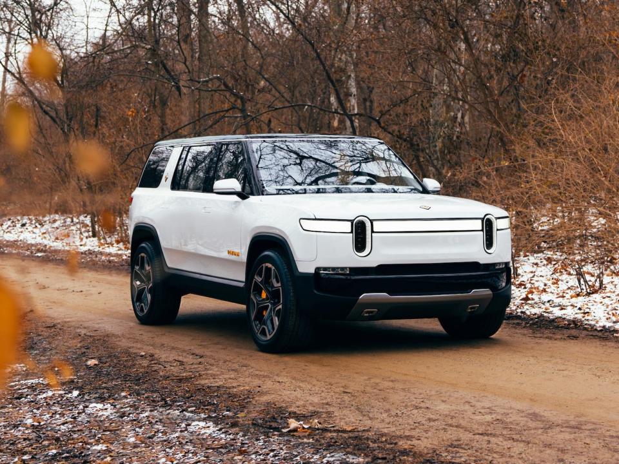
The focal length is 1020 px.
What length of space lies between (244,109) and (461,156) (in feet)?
14.9

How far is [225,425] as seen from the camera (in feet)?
20.4

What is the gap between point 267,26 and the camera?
786 inches

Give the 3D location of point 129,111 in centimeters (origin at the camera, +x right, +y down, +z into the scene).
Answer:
(-426, -287, 2414)

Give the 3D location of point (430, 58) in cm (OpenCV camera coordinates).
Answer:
(184, -264, 1550)

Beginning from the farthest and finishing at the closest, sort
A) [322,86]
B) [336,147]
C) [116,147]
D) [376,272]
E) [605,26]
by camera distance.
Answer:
[116,147], [322,86], [605,26], [336,147], [376,272]

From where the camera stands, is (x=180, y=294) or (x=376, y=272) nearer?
(x=376, y=272)

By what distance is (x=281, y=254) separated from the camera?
8.64m

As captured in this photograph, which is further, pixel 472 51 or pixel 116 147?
pixel 116 147

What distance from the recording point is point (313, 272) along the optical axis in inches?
324

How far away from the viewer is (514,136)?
15.0 meters

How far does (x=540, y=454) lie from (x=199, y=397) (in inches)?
102

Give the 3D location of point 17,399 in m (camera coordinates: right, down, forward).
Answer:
(-2.07, 1.19, 7.20)

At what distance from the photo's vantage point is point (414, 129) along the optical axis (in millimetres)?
16750

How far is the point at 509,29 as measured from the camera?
602 inches

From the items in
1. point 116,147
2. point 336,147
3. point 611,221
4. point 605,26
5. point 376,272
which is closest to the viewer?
point 376,272

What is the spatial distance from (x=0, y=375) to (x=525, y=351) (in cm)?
443

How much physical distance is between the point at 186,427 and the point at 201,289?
3.97 m

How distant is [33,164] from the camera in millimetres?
27625

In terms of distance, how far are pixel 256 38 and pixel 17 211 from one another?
16.8m

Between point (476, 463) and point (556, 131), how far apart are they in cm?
814

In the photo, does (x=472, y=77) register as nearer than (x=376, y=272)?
No

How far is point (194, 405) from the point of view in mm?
6801
